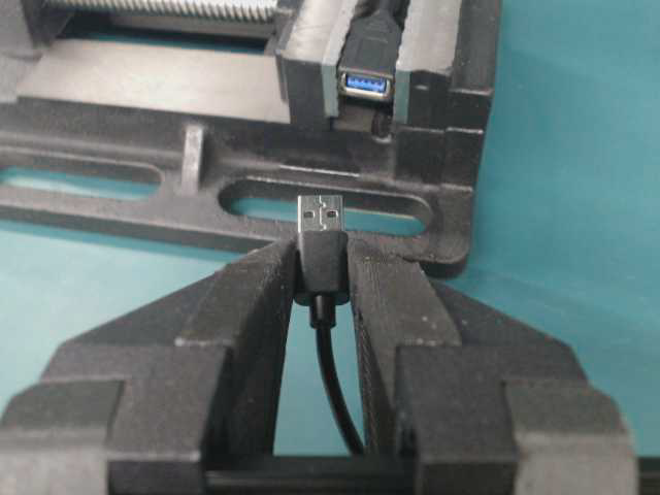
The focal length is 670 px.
> Does pixel (58, 68) lie farther from the camera than the fixed female connector at (367, 83)? Return a boolean.
true
> What's the 3D distance the fixed female connector at (367, 83) to pixel (58, 68)? (Unit: inches) Roughly is fine. Number only.
6
> Find the distance between pixel (261, 238) and the camera. (Unit: inches) Roughly is fine. Number only.
10
> Depth to pixel (449, 460), please. (Unit: inches) Roughly is fine. Number only.
3
> What distance is pixel (580, 411) from the camera at? (Unit: inches) Roughly is fine. Number only.
3
> Depth of pixel (387, 85) from the viewer? (Unit: inches) Roughly is fine. Number only.
9
> If I'm looking through this camera, how far away is pixel (276, 79)? (Unit: inches) Roughly is fine. Number only.
11
> What's the range from the camera to pixel (465, 100)? (Unit: inches) Roughly is fine. Number only.
9
